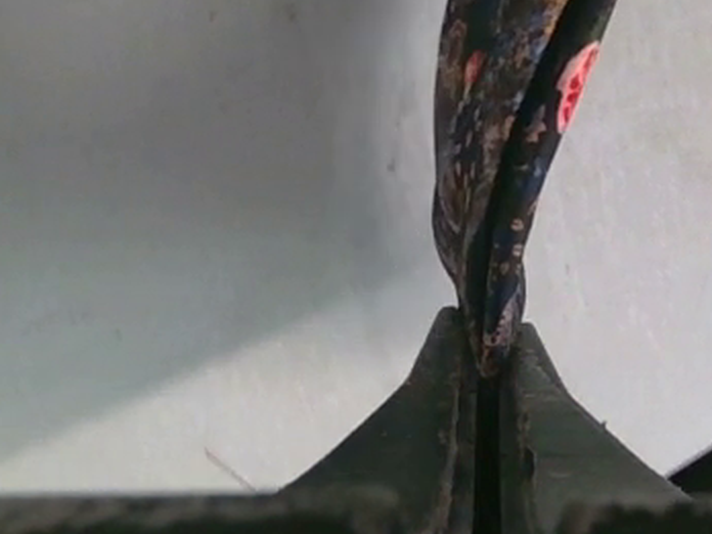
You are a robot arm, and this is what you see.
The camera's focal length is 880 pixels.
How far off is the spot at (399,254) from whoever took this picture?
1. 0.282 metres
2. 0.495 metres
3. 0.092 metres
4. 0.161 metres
4.
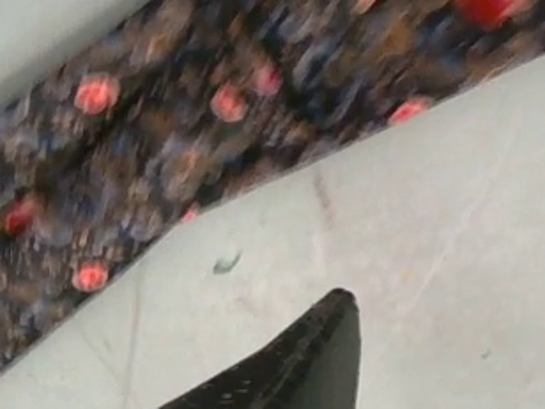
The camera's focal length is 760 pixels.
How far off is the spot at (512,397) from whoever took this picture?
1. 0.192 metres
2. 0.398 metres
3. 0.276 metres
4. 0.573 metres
3.
